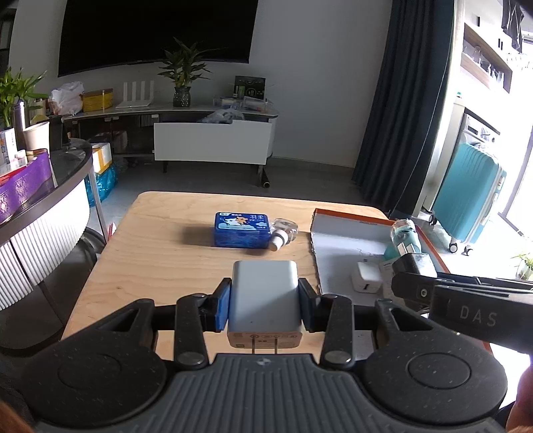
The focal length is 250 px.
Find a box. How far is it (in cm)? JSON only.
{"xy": [236, 230], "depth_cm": 38.2}
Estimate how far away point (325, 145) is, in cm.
168.5
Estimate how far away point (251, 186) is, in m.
1.46
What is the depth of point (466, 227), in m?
1.10
